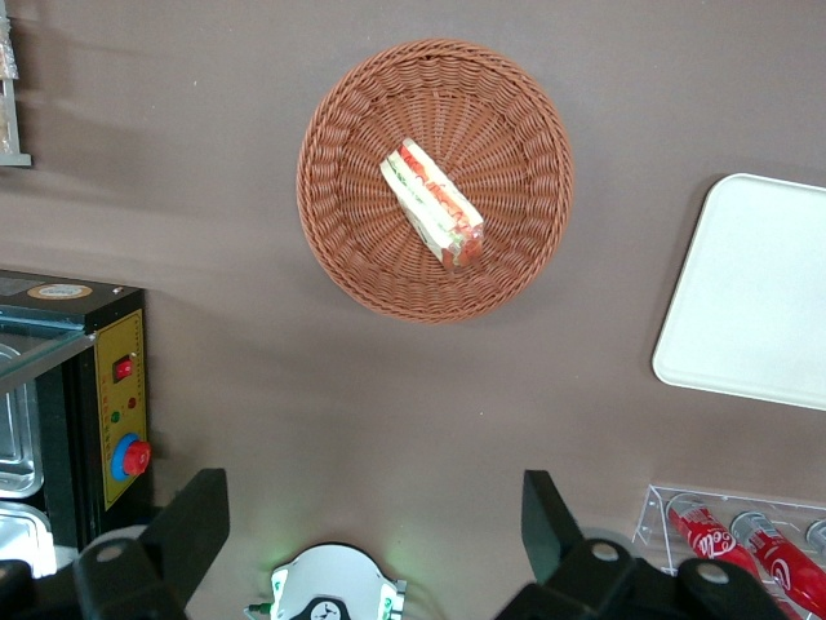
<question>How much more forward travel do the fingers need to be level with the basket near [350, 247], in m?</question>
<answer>0.437 m</answer>
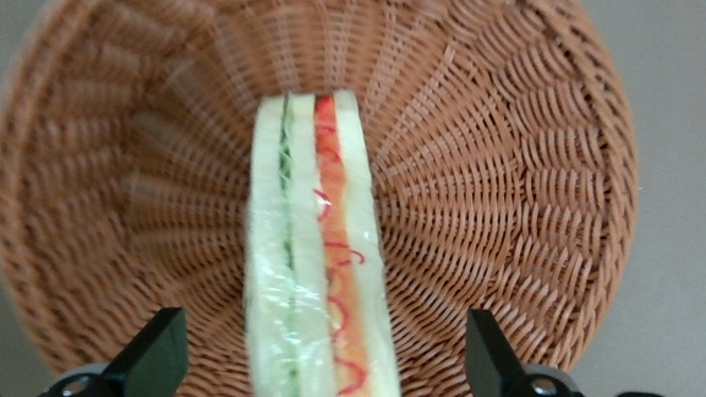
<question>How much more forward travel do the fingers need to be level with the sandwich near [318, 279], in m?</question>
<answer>0.013 m</answer>
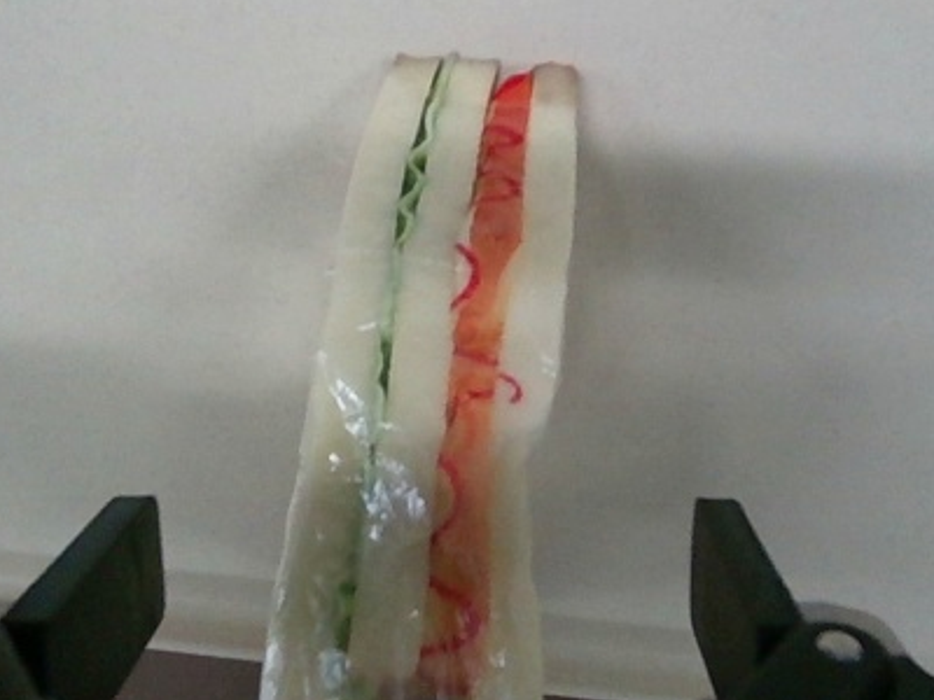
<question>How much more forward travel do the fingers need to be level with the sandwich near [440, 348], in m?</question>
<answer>0.010 m</answer>
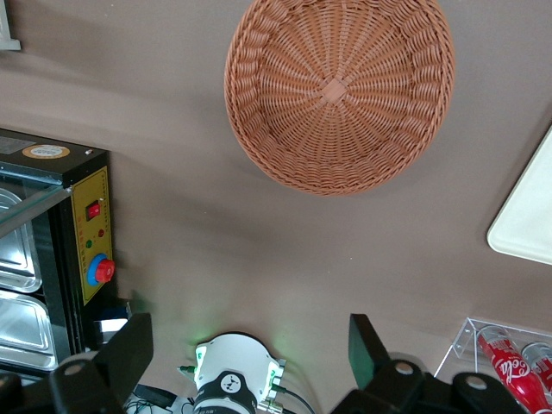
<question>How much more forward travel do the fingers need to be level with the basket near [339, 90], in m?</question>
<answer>0.338 m</answer>
